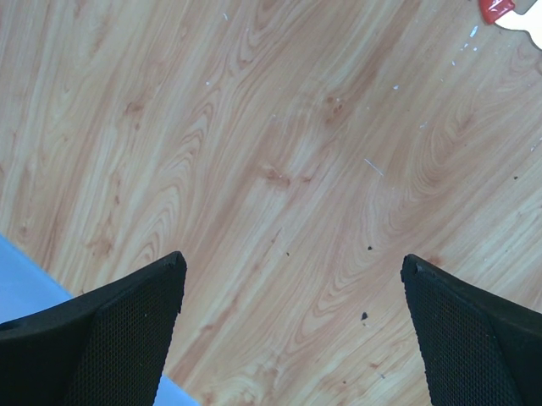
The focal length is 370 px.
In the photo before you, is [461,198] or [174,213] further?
[174,213]

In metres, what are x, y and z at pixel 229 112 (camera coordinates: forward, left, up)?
(0.371, 0.041, 0.090)

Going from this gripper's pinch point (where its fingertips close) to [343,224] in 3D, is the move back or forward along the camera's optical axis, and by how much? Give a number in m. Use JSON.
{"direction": "forward", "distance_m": 0.204}

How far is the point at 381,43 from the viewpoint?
0.997 feet

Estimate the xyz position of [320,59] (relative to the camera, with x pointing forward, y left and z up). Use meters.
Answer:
(0.326, -0.045, 0.128)

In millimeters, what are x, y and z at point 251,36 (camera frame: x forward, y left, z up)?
(345, 18, 156)

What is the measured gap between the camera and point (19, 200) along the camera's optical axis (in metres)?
0.518

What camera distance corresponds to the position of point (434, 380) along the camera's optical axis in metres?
0.109

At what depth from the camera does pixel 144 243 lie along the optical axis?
453 mm

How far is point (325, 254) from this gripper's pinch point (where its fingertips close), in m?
0.226

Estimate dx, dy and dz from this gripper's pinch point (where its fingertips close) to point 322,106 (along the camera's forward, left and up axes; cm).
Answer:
(18.6, -3.9, 10.9)

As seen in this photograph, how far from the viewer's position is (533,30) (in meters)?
0.261

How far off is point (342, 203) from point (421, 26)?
0.165 m

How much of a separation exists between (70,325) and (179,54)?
1.154 ft

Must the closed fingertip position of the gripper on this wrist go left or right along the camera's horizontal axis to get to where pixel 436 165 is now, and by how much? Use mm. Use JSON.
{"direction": "right", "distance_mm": 136}

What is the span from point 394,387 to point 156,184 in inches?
13.46

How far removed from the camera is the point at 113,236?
46.9 centimetres

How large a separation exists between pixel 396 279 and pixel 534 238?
0.401 ft

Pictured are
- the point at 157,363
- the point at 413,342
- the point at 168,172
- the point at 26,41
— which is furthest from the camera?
the point at 26,41

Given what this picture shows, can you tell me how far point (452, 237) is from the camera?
12.50 inches

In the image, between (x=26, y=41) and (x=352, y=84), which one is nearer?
(x=352, y=84)

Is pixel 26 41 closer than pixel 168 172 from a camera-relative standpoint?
No

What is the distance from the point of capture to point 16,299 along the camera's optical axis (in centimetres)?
54.6

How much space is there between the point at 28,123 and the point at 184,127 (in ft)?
0.760

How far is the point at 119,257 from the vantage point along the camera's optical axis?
0.474 meters

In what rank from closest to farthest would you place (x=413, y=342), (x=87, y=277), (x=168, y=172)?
1. (x=413, y=342)
2. (x=168, y=172)
3. (x=87, y=277)

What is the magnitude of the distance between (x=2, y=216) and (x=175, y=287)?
52.9cm
